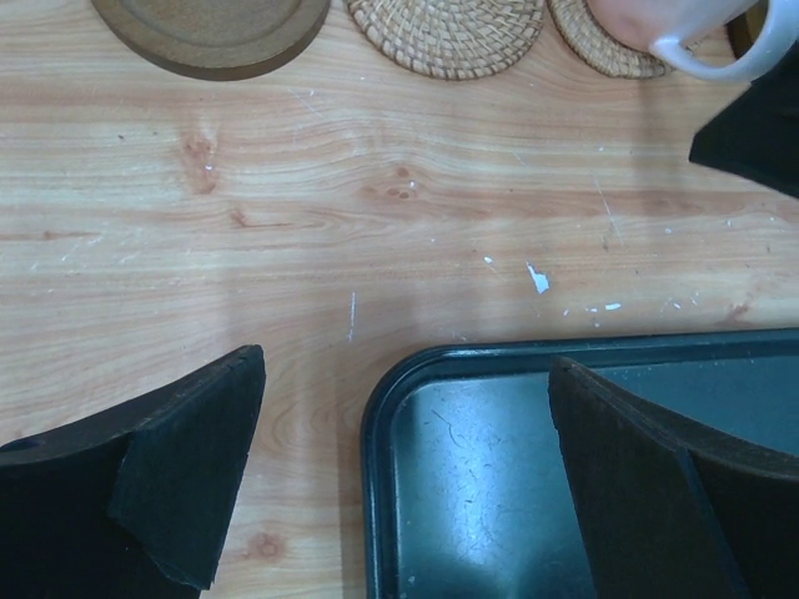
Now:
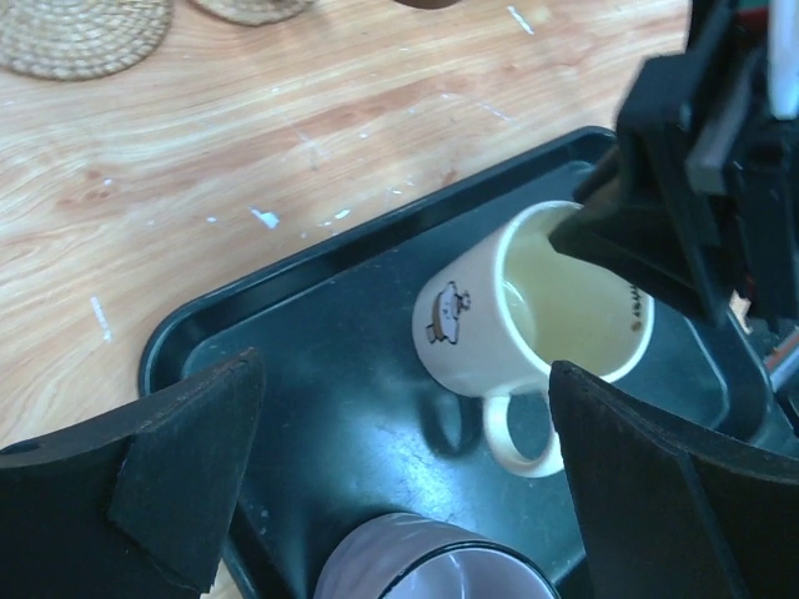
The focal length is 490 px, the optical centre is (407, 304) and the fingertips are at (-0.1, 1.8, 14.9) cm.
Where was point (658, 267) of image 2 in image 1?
out of view
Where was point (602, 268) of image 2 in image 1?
out of view
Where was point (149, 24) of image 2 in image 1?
[513, 42]
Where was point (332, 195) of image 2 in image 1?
[611, 282]
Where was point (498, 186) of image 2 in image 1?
[788, 347]
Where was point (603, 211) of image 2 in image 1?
out of view
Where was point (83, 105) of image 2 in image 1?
[421, 101]
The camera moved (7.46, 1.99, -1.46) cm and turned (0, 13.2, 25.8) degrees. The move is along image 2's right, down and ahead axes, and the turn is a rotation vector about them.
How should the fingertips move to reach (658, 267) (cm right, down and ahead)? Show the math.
Match in image 1: out of view, so can't triangulate
Estimated depth ≈ 17.2 cm
Right of the camera = (x - centre x) · depth / focal length = (658 - 407) · 17.2 / 490 = 8.8 cm
Down from the camera = (y - centre y) · depth / focal length = (267 - 304) · 17.2 / 490 = -1.3 cm
From the fingertips = (right, down, depth) - fingertips = (8.8, -1.3, 17.2) - (-0.1, 1.8, 14.9) = (8.9, -3.1, 2.3) cm
Would the fingertips close on that exact spot? no
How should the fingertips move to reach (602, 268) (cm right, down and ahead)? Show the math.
Match in image 1: out of view, so can't triangulate
Estimated depth ≈ 22.7 cm
Right of the camera = (x - centre x) · depth / focal length = (602 - 407) · 22.7 / 490 = 9.0 cm
Down from the camera = (y - centre y) · depth / focal length = (268 - 304) · 22.7 / 490 = -1.7 cm
From the fingertips = (right, down, depth) - fingertips = (9.0, -1.7, 22.7) - (-0.1, 1.8, 14.9) = (9.1, -3.5, 7.8) cm
Would the fingertips close on that exact spot? no
